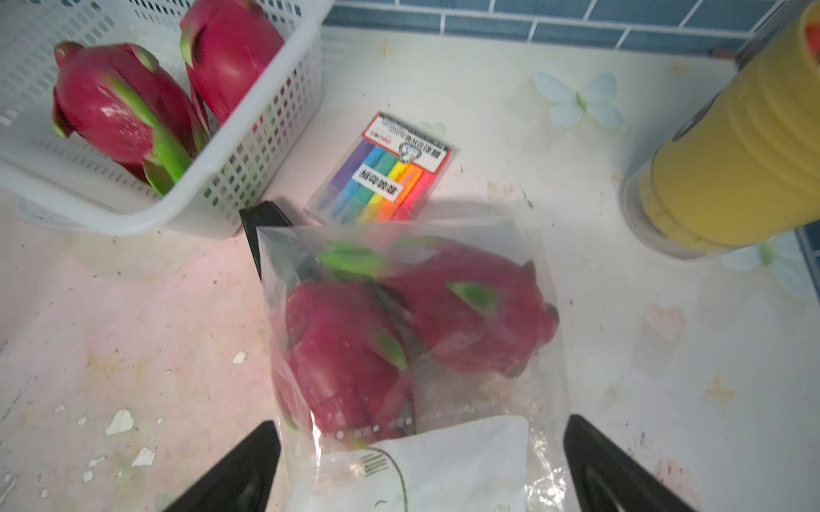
**Question:** Is the rainbow-coloured stationery pack at (385,177) positioned less than 100 mm from the arm's fingertips?
**Answer:** no

**Question:** Is the ribbed yellow cup at (731,155) positioned less than 100 mm from the arm's fingertips?
**Answer:** no

